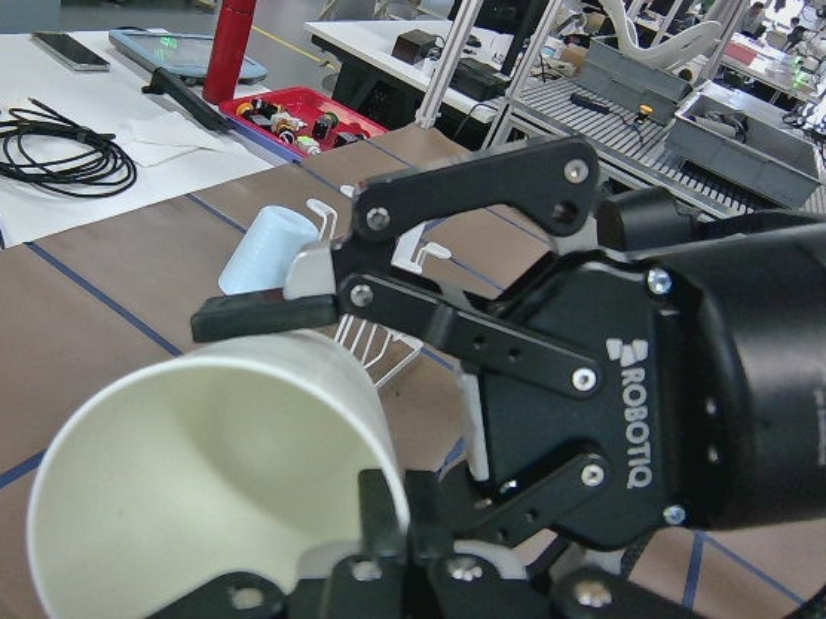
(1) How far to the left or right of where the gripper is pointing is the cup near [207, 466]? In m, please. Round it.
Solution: Close to 0.06 meters to the left.
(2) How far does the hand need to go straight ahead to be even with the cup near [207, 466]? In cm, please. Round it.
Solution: 4 centimeters forward.
